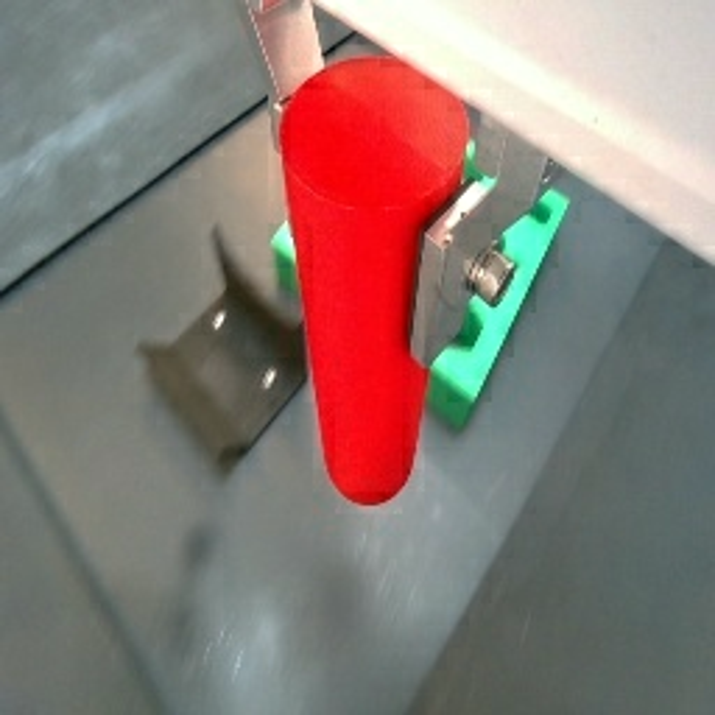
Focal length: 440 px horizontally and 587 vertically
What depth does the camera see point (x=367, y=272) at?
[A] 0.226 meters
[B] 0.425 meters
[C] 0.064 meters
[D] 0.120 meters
D
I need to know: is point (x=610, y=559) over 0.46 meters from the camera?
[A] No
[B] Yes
A
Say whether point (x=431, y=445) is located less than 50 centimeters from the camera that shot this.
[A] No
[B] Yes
B
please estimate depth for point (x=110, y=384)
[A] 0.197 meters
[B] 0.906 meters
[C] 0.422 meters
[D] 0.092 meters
C
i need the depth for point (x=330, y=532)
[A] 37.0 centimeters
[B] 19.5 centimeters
A
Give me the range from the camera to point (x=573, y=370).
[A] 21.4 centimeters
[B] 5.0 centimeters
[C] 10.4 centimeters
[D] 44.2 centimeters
D
